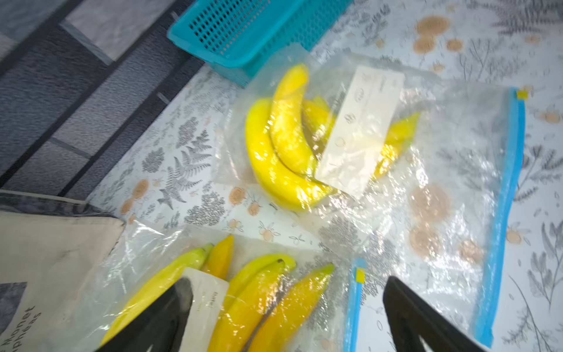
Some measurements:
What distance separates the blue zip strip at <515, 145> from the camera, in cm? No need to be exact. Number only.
22
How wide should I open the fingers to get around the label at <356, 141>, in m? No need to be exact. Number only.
0.05
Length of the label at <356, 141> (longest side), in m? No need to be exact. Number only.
0.13
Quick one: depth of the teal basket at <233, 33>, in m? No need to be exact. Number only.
0.47
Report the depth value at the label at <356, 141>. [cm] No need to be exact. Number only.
21
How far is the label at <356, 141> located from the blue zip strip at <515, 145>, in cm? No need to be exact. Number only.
18
